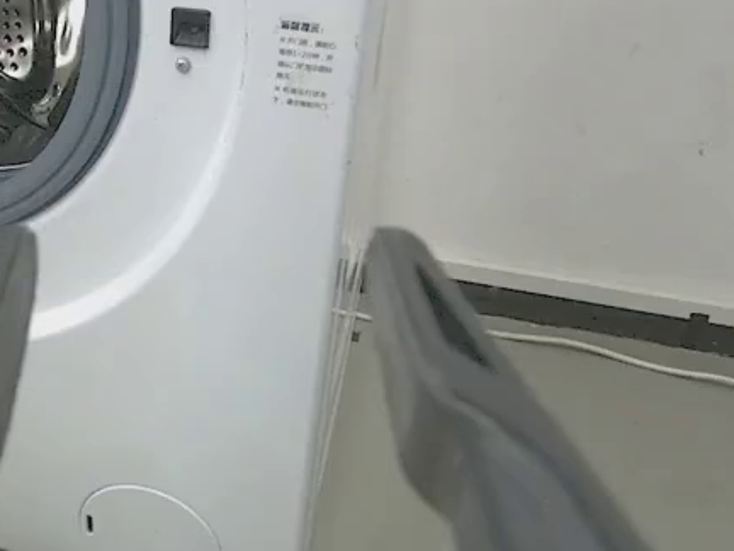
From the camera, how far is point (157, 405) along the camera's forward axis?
560mm

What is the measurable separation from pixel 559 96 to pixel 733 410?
0.40 m

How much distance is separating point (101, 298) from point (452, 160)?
0.58 m

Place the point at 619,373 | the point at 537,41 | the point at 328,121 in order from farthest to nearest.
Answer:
the point at 619,373 > the point at 537,41 > the point at 328,121

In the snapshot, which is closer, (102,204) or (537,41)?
(102,204)

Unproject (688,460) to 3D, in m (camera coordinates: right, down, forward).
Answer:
(0.319, 0.184, 0.956)

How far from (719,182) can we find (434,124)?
310mm

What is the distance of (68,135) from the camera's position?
48.3cm

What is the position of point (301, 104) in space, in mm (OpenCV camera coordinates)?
(-34, -91, 442)

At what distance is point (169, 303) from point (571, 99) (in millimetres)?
611

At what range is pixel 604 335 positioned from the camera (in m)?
1.11

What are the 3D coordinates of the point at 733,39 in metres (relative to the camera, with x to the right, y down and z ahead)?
(0.367, -0.243, 0.928)

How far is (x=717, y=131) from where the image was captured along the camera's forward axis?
3.215 feet

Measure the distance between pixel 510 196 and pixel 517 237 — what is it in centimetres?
5.5

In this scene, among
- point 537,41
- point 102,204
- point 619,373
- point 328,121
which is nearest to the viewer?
point 328,121

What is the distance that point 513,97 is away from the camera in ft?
3.21

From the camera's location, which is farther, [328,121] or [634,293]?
[634,293]

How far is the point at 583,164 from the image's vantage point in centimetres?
101.1

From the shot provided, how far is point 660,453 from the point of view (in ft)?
3.15

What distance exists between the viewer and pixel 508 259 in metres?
1.08

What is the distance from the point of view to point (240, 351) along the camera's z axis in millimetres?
528

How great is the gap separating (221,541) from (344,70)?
0.37m
